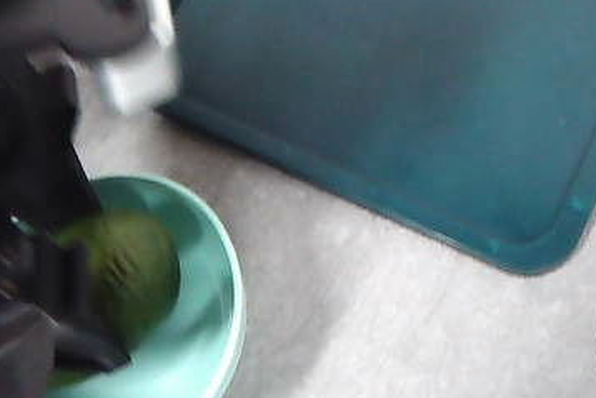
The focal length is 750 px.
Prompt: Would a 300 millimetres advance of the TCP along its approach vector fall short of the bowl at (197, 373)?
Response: No

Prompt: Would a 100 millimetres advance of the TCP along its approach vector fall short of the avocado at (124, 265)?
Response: Yes

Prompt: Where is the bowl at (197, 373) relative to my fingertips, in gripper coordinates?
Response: Left by 5.7 centimetres, down by 13.9 centimetres, forward by 17.0 centimetres

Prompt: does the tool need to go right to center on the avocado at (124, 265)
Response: No

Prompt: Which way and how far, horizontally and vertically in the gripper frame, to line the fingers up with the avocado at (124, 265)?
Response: Left by 7.7 centimetres, down by 7.1 centimetres

